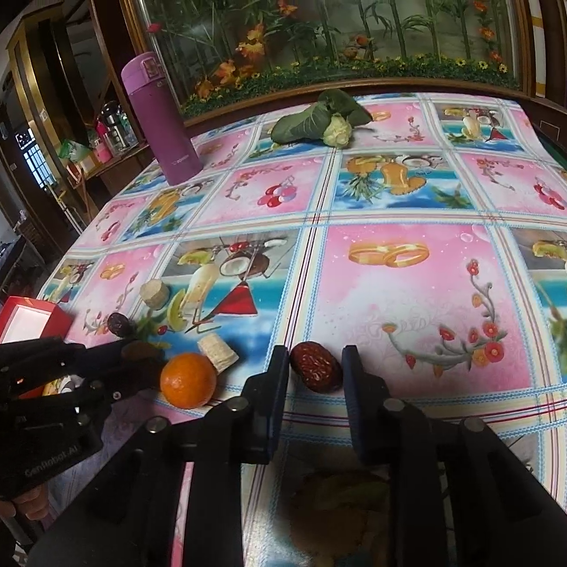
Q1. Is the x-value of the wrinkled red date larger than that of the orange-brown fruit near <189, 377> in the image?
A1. Yes

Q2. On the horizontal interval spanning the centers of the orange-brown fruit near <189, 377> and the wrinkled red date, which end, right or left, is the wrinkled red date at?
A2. Right

